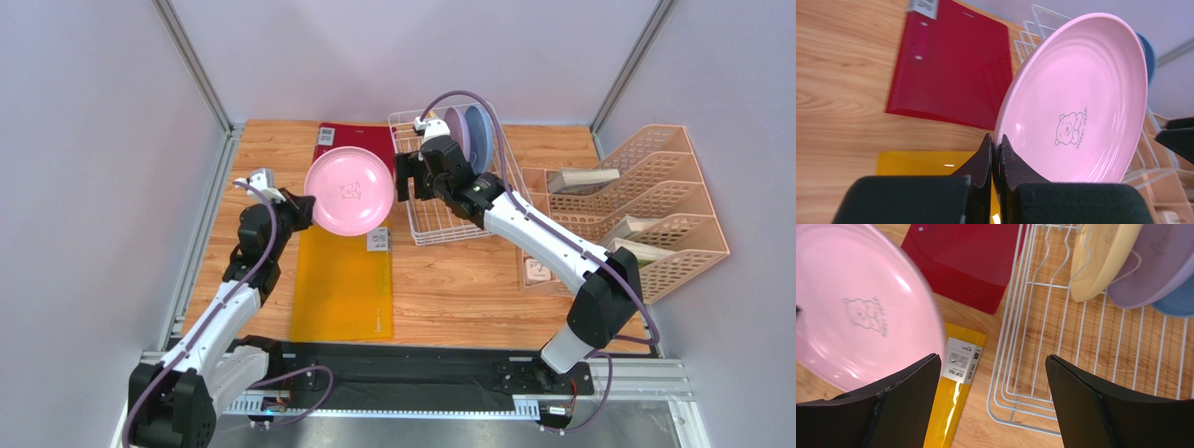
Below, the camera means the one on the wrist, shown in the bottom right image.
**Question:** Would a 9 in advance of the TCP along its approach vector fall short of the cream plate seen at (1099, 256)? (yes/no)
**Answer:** No

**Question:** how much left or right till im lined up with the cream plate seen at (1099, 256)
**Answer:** Estimate: 4.6 in right.

